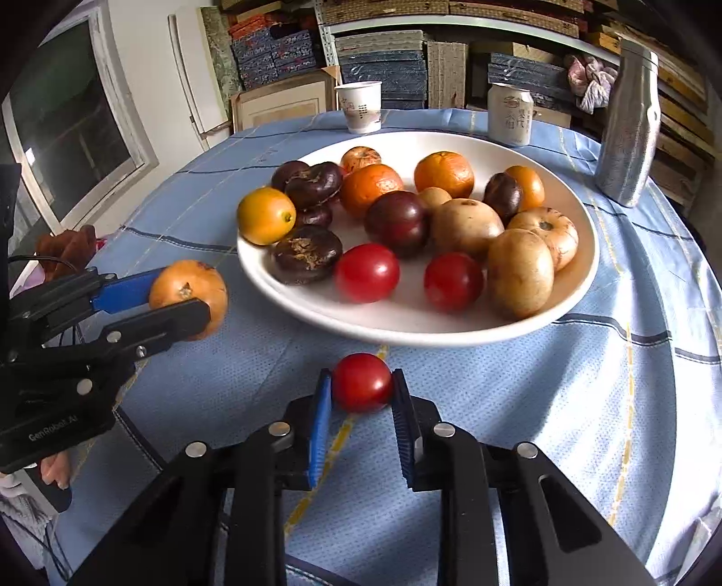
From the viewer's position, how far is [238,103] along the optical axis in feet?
3.60

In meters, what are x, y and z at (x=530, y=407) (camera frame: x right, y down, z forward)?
(0.080, 0.048, 0.109)

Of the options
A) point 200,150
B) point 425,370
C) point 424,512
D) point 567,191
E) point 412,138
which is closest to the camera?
point 424,512

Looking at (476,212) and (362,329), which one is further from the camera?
(476,212)

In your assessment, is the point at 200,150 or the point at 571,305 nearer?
the point at 571,305

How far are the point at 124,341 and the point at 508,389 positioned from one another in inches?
6.86

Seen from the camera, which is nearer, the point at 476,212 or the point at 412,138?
the point at 476,212

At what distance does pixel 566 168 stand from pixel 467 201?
10.62 inches

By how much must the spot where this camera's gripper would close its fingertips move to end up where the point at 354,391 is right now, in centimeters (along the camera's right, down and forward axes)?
(-0.5, -0.2, -1.8)

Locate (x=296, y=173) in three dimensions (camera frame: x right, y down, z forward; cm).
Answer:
(-4.8, -9.7, 18.1)

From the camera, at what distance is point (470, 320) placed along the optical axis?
0.13 meters

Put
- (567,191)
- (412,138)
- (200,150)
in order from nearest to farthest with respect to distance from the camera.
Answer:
(567,191)
(412,138)
(200,150)

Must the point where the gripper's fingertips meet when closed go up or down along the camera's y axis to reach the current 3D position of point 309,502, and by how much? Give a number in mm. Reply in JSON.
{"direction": "down", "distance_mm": 51}

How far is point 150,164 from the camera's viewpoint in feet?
3.05

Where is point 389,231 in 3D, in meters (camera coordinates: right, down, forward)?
(0.015, -0.042, 0.152)

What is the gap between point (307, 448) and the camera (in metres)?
0.07

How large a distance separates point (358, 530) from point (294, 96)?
1466mm

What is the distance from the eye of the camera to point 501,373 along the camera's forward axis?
0.413 ft

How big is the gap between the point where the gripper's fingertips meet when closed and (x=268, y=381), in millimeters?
53

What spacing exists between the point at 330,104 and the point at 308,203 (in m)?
1.20

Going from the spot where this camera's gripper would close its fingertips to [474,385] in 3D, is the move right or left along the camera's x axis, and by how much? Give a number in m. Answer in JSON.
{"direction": "right", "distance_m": 0.053}

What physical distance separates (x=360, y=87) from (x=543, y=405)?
430 mm

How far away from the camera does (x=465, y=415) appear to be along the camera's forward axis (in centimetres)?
11.7

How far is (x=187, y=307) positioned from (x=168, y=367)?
8.3 centimetres

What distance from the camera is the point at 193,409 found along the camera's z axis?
133 millimetres

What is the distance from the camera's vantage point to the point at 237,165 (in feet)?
1.25

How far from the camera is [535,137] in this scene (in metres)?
0.32
